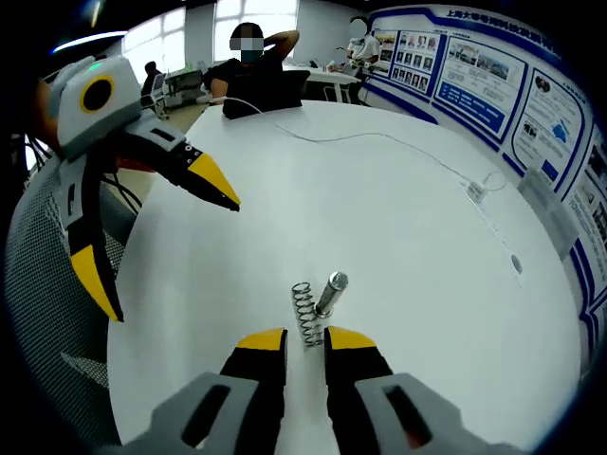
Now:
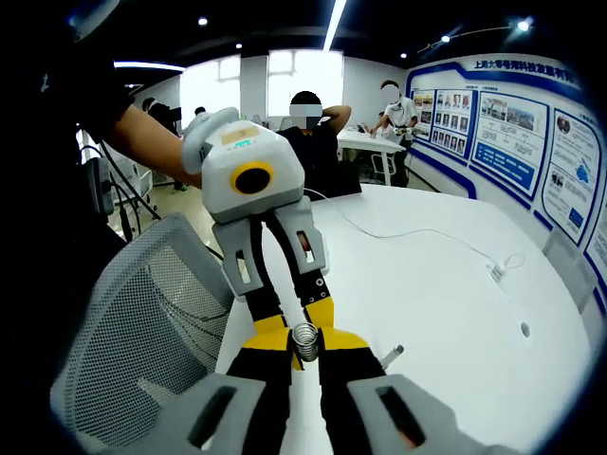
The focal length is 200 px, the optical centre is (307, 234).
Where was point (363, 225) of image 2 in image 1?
[298, 131]
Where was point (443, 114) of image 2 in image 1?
[405, 53]
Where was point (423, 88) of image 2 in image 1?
[385, 29]
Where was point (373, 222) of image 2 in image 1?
[311, 129]
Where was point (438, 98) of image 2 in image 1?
[401, 38]
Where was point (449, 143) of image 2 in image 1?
[410, 80]
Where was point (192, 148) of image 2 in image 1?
moved
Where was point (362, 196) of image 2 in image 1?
[302, 110]
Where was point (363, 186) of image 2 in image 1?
[304, 101]
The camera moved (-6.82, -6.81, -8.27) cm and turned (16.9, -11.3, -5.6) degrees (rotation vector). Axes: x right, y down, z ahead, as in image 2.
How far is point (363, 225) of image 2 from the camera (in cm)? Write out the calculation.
Same point in image 1: (298, 131)
Lens distortion: too large to triangulate
Estimated depth ≈ 49.8 cm
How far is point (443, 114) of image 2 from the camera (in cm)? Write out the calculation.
Same point in image 1: (405, 53)
Lens distortion: too large to triangulate
Estimated depth ≈ 227.7 cm
